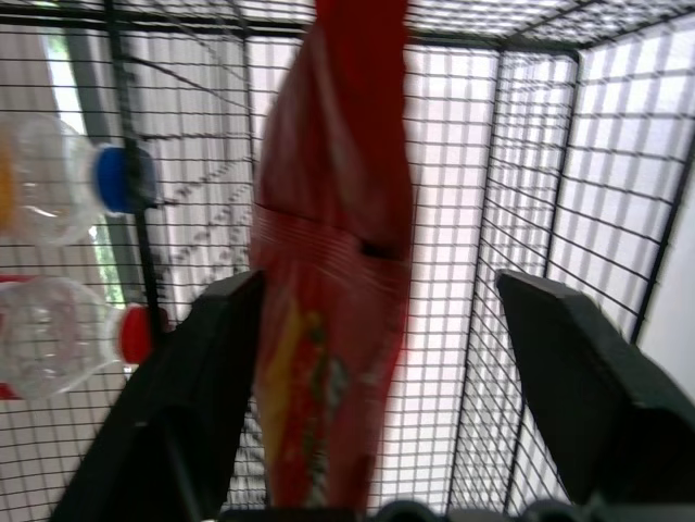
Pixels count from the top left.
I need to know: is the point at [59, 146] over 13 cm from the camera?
yes

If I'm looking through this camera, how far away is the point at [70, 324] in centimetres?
20.3 cm

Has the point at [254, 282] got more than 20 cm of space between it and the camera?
no

